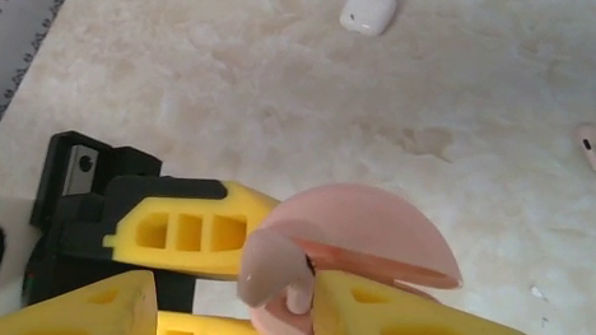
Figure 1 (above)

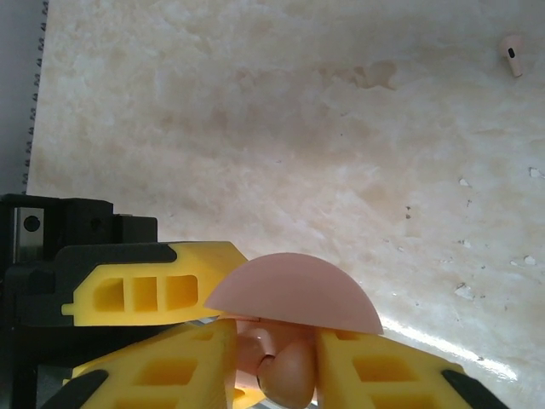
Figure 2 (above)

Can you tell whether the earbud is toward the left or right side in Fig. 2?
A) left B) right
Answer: B
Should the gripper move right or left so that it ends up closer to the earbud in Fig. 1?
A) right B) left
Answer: A
